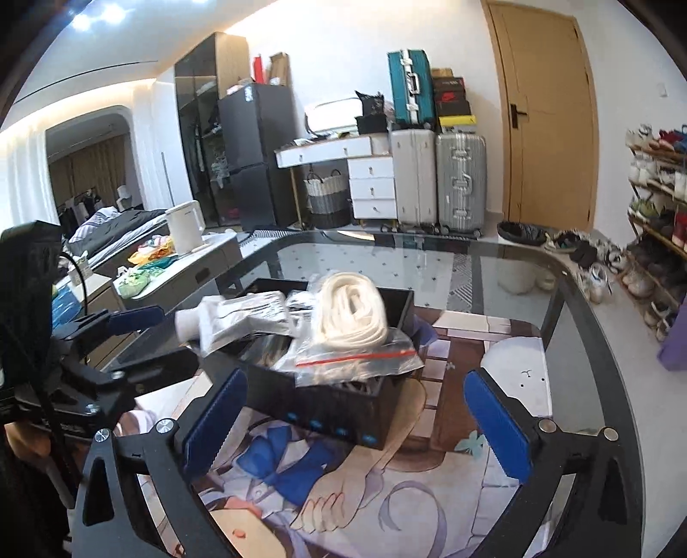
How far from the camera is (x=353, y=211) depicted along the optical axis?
2.156 m

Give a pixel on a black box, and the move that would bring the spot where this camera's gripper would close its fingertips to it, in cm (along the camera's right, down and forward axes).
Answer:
[343,407], offset (-0.9, 3.3, 2.8)

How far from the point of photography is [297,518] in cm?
13.1

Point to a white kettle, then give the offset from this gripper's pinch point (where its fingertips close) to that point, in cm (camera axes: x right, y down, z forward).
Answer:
[185, 232], offset (-76.2, -32.8, 84.3)

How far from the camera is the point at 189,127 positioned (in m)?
2.046

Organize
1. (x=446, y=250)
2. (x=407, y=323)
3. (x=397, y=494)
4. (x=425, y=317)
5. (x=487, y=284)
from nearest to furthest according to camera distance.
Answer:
(x=397, y=494) → (x=407, y=323) → (x=425, y=317) → (x=487, y=284) → (x=446, y=250)

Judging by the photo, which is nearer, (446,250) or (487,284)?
(487,284)

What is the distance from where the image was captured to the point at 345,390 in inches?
5.76

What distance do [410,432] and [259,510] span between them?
0.135 m

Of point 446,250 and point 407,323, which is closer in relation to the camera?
point 407,323

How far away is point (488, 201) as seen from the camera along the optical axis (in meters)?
1.945

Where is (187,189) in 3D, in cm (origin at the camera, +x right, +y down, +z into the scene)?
(-204.3, -131.5, 251.1)

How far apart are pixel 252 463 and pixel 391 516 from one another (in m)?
0.115

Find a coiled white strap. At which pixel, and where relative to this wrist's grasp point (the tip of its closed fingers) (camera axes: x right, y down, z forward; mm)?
(351, 318), offset (-4, -22, 53)

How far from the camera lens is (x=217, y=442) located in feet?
0.236

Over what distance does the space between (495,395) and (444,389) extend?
150 millimetres

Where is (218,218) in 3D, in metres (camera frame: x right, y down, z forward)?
(-1.602, -0.919, 2.665)

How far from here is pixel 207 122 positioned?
6.503 ft

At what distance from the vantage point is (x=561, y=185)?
1.563 metres

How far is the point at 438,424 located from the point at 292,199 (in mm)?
2433

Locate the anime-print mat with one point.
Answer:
(386, 494)

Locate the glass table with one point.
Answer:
[507, 275]
